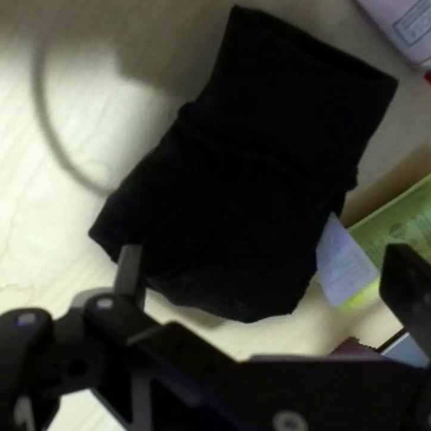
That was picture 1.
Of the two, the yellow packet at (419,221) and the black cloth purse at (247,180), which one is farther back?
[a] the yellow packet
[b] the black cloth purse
[a] the yellow packet
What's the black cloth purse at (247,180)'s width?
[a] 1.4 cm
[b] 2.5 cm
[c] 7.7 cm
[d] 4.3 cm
[c] 7.7 cm
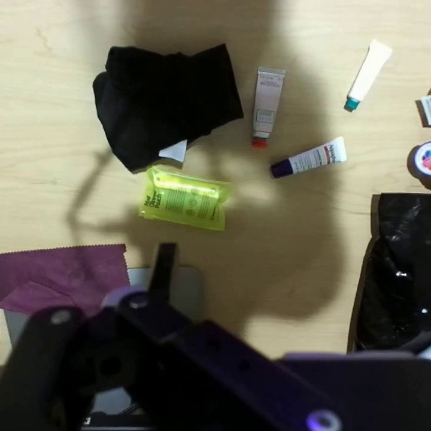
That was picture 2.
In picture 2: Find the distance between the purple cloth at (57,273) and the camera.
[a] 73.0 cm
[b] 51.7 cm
[b] 51.7 cm
